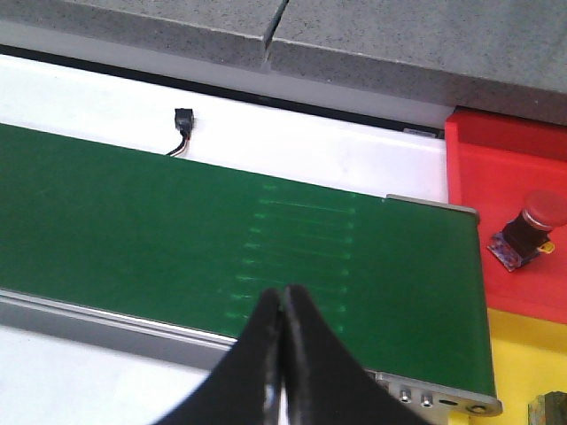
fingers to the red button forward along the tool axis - 9.7 inches
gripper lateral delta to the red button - Right: 8.5 inches
